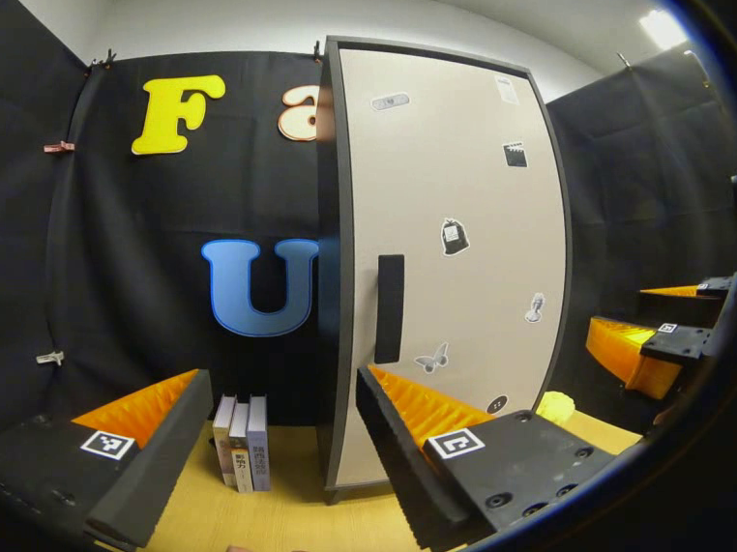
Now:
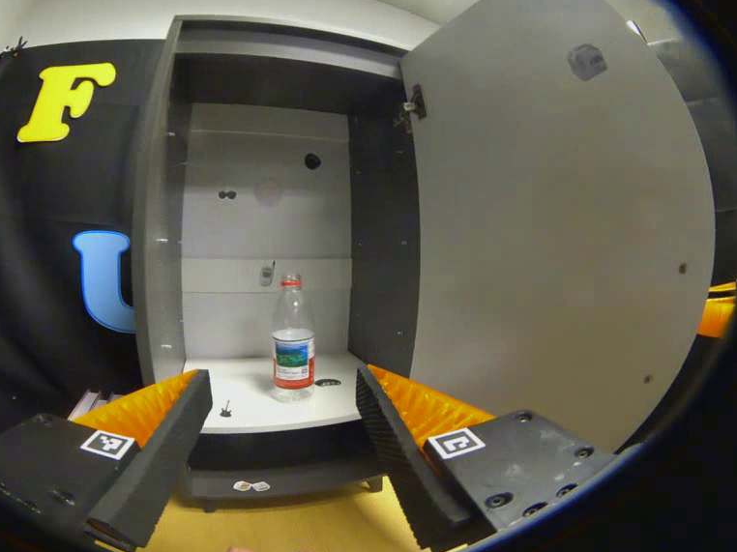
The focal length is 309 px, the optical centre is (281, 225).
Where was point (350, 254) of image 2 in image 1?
hidden
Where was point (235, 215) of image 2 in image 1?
hidden
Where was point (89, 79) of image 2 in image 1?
[199, 92]
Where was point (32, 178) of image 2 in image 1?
[152, 190]
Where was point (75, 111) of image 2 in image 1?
[191, 123]
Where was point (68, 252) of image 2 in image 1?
[196, 262]
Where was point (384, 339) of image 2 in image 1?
hidden
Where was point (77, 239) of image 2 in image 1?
[206, 248]
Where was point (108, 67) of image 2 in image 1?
[216, 79]
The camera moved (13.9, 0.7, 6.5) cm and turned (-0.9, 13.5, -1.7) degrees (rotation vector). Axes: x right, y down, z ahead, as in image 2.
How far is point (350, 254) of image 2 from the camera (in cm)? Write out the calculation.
Same point in image 1: hidden, so can't triangulate
Depth ≈ 65.3 cm
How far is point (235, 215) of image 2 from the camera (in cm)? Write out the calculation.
Same point in image 1: hidden, so can't triangulate
Depth ≈ 60.4 cm
